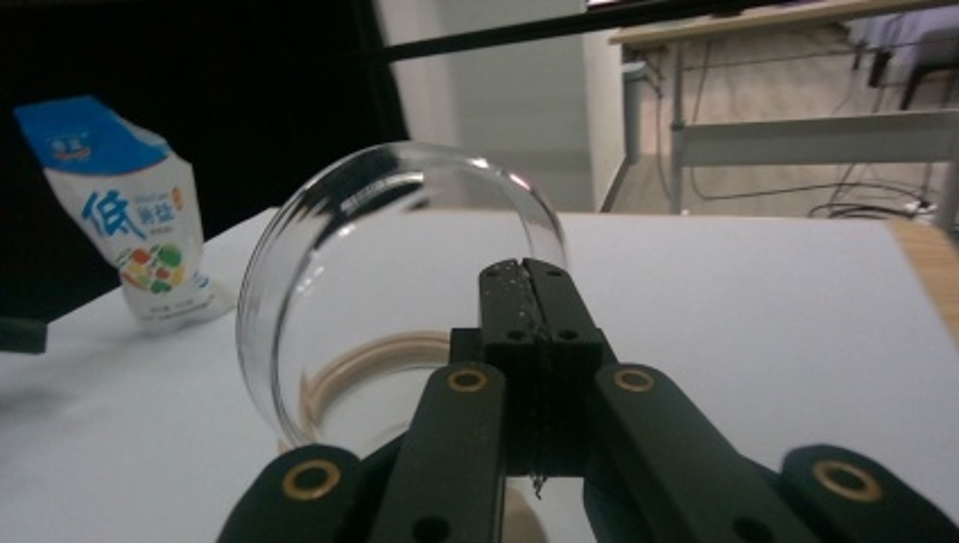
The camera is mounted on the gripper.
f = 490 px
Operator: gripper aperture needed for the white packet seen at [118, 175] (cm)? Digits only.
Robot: 9.3
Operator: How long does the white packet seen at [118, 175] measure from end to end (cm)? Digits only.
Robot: 18.9
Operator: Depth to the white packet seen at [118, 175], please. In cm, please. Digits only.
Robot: 37.1
